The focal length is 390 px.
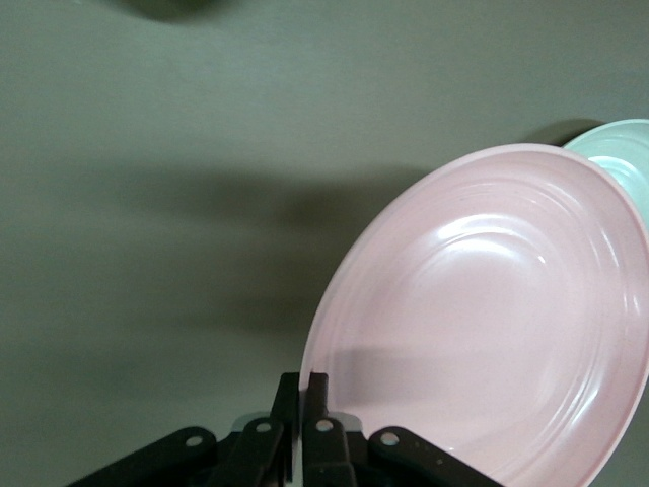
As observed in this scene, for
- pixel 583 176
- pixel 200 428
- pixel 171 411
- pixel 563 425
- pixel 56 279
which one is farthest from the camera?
pixel 171 411

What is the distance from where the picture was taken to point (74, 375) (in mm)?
294

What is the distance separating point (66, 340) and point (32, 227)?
8.5 centimetres

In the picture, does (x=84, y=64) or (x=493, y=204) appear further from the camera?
(x=84, y=64)

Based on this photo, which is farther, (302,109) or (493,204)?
(302,109)

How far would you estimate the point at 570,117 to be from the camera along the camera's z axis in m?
0.309

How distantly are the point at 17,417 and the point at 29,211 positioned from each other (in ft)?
0.528

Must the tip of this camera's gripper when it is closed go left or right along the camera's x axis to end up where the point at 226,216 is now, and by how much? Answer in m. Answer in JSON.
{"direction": "left", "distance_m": 0.062}

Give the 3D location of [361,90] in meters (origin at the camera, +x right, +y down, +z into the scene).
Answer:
(0.024, -0.110, 0.273)

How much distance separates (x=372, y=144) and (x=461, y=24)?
0.102m

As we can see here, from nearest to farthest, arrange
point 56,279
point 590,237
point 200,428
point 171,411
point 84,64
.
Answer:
1. point 200,428
2. point 590,237
3. point 84,64
4. point 56,279
5. point 171,411

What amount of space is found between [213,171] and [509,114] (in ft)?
0.739

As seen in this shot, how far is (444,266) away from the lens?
0.554ft

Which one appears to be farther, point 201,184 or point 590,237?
point 201,184

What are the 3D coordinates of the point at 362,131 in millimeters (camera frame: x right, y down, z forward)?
(25, -84, 282)

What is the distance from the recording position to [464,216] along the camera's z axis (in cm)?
16.2

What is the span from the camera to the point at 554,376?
20.0cm

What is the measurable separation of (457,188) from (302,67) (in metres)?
0.161

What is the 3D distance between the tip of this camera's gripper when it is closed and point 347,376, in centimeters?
2.0

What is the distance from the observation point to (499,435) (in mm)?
199

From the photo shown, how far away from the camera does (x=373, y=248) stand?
15.0cm

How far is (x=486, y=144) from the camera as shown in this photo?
0.302 meters

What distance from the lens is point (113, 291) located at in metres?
0.282

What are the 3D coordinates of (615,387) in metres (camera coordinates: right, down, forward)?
(0.148, 0.072, 0.201)

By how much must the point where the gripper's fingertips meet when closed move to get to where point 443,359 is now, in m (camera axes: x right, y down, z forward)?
(0.064, -0.011, 0.017)

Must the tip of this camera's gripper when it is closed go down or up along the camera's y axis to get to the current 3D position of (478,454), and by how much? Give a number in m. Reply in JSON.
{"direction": "down", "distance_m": 0.042}
